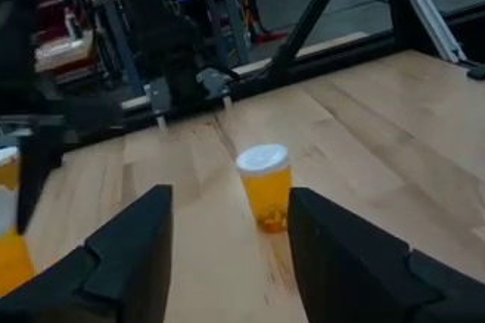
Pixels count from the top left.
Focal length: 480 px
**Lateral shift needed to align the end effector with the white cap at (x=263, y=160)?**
right: 4.4 cm

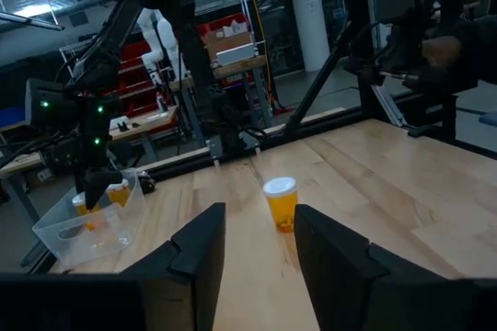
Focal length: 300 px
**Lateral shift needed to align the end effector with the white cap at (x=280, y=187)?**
right: 4.4 cm

